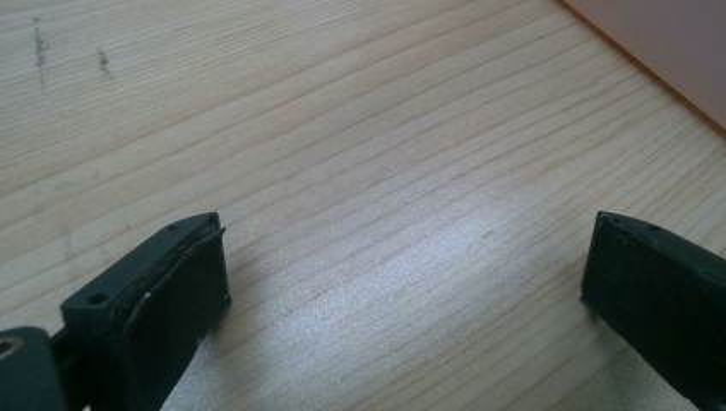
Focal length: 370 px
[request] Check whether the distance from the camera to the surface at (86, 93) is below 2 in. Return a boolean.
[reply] False
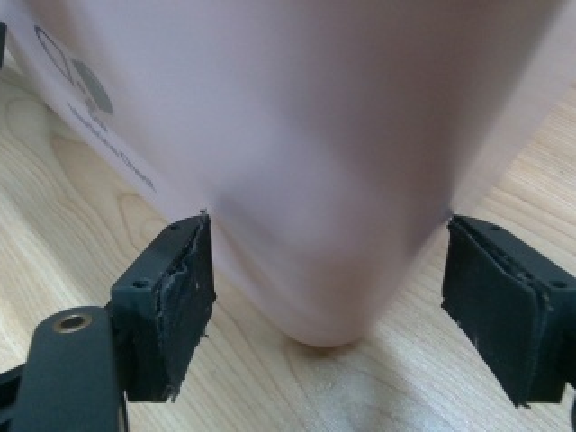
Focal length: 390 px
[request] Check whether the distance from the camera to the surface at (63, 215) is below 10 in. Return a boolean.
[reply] True
